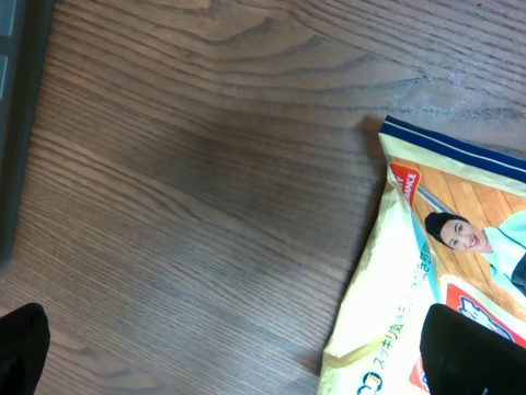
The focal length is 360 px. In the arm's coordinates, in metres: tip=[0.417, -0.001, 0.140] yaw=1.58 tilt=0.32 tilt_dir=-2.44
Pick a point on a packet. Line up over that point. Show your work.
Packet: at (483, 192)
Spot straight below the gripper: (273, 204)
Offset right in the picture ≈ 0.115 m
Offset up in the picture ≈ 0.018 m
Picture right, in the arm's axes = (cos(yaw), sin(yaw)) = (cos(1.58), sin(1.58)) = (-0.009, 1.000)
Picture up, in the arm's axes = (-sin(yaw), cos(yaw)) = (-1.000, -0.009)
Move = offset right * picture right + offset up * picture up = 0.115 * (-0.009, 1.000) + 0.018 * (-1.000, -0.009) = (-0.019, 0.115) m
Goal = tip + move = (0.417, -0.001) + (-0.019, 0.115) = (0.398, 0.114) m
Distance to move = sqrt((-0.019)^2 + 0.115^2) = 0.117 m
Lined up before moving (within 0.02 m)? 0.117 >= 0.02, so no
